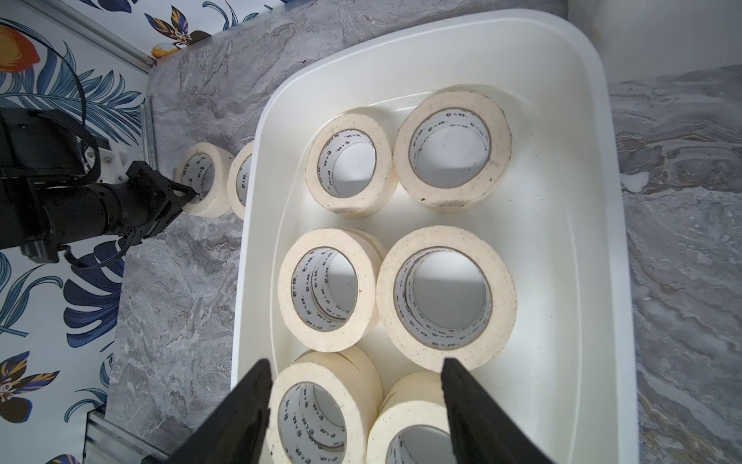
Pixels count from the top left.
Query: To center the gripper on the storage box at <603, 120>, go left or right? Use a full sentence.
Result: To center on the storage box at <603, 120>, the arm must translate right.
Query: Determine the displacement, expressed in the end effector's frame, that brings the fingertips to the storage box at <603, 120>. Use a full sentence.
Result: In the end effector's own frame, reaching the storage box at <603, 120> takes a move of 16.7 centimetres to the right, 6.9 centimetres up and 12.9 centimetres forward.
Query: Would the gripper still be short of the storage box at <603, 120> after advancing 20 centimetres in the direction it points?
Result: no
